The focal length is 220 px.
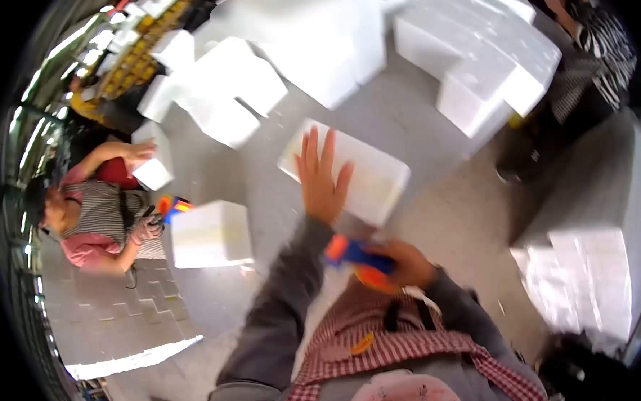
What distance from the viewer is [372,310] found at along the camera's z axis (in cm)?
51.6

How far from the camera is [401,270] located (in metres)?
0.358

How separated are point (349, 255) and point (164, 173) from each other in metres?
0.746

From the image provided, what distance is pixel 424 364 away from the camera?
0.176 m

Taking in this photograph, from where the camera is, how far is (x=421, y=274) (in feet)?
1.093

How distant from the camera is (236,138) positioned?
61.4cm

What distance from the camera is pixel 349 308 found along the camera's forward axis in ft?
1.873

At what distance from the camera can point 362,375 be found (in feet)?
0.590

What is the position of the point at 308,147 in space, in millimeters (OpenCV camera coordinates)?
(-20, -86, 352)

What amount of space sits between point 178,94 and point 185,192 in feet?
1.242

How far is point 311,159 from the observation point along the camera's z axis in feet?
1.141

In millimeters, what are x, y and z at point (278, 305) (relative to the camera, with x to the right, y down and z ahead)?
(-62, 153, 293)

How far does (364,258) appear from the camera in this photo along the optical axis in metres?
0.405

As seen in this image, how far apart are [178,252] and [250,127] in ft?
1.400

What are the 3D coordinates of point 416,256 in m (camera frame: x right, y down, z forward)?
(0.168, 0.099, 0.354)
